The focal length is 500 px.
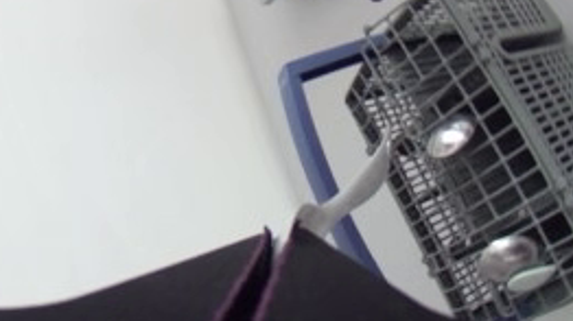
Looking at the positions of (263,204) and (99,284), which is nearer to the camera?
(99,284)

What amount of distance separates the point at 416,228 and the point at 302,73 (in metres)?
0.16

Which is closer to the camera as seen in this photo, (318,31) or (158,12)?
(318,31)

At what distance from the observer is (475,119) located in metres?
0.28

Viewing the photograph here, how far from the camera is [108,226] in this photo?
726 millimetres

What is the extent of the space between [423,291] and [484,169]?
0.34 meters

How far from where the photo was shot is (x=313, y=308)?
0.06m

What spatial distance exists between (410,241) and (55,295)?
512mm

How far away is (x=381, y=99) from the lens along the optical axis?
1.157 ft

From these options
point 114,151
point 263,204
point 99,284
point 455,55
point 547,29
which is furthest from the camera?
point 263,204

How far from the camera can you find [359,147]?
2.049 ft

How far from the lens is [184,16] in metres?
0.86

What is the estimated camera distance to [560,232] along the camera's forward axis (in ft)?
0.85

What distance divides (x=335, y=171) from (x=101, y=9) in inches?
19.52

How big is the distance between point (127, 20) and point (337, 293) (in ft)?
2.77

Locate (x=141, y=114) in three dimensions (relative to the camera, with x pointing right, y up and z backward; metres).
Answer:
(-0.239, 0.073, -0.788)

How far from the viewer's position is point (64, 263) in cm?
68.7

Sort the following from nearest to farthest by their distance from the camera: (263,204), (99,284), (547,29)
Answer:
1. (547,29)
2. (99,284)
3. (263,204)

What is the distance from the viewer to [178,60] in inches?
32.92

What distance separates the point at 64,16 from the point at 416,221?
0.70 m

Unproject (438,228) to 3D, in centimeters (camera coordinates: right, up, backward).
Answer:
(11.1, -5.1, -35.1)

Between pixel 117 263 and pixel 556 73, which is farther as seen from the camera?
pixel 117 263

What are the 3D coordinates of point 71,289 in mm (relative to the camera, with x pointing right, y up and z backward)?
(-322, -199, -680)
